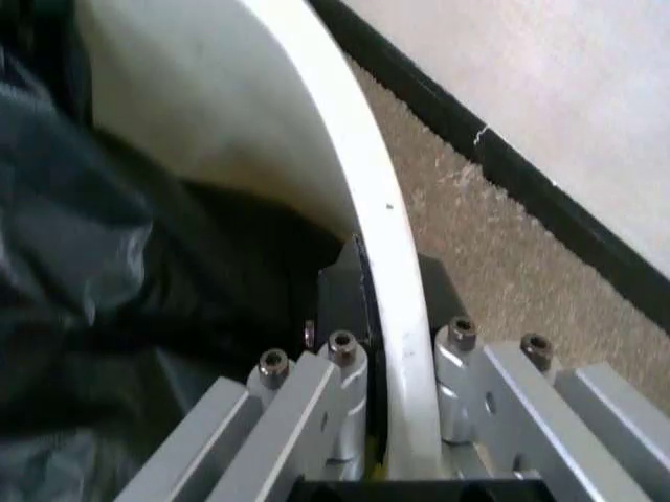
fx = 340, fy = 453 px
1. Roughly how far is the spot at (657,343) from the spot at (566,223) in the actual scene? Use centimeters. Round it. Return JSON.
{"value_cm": 13}
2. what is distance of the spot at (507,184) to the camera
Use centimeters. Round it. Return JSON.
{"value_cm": 34}
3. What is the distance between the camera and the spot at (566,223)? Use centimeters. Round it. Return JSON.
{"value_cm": 33}
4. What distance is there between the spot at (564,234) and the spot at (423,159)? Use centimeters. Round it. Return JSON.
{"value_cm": 15}
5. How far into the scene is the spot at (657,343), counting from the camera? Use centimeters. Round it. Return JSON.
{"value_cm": 33}
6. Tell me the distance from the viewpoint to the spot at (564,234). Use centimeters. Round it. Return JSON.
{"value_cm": 34}
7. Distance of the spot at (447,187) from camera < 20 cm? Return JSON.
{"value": false}
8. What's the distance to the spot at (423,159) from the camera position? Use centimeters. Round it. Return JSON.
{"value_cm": 37}
